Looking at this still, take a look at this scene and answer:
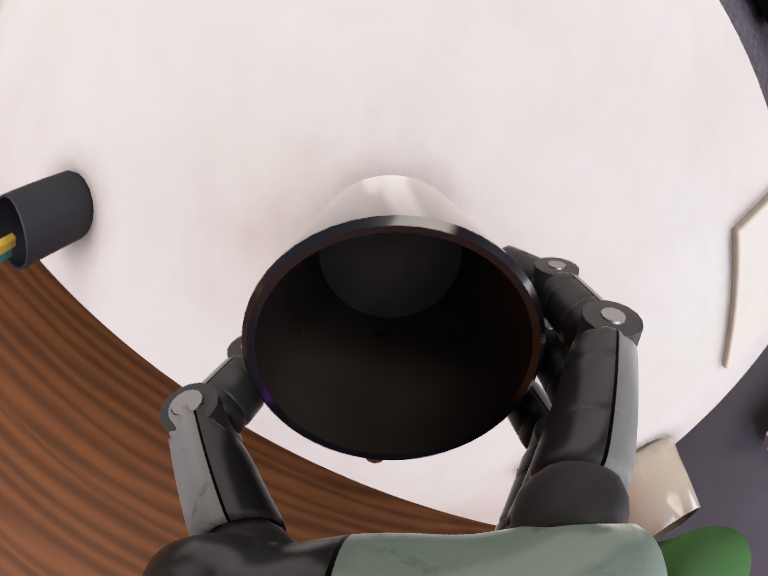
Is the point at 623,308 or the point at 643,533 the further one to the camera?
the point at 623,308

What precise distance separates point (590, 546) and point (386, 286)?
0.540 feet

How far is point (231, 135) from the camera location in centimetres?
18.7

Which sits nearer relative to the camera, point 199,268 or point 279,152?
point 279,152

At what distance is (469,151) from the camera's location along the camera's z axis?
7.60 inches

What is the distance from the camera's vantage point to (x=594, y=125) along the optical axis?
178 mm

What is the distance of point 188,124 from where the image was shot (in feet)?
0.594

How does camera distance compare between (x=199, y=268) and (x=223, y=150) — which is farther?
(x=199, y=268)

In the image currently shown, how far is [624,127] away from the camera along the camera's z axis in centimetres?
17.6

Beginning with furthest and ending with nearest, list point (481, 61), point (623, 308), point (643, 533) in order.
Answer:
point (481, 61) → point (623, 308) → point (643, 533)

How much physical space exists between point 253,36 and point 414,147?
13.3 centimetres

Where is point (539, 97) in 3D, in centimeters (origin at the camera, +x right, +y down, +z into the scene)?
(10.3, -12.6, 17.4)

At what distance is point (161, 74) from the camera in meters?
0.162

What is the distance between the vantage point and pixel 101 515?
8.73 inches

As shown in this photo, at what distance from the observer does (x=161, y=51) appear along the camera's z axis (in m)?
0.153

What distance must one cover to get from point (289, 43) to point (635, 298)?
34.5cm

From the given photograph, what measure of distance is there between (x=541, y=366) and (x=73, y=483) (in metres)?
0.506

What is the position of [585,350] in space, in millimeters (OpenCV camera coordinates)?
(43, 13, 60)

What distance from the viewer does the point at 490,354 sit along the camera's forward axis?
12.0 cm

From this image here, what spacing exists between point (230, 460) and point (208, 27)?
0.818ft

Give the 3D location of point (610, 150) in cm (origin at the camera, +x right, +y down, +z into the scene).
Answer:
(16.7, -10.1, 18.5)

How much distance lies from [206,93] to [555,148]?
242mm

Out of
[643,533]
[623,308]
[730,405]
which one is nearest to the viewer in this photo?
[643,533]
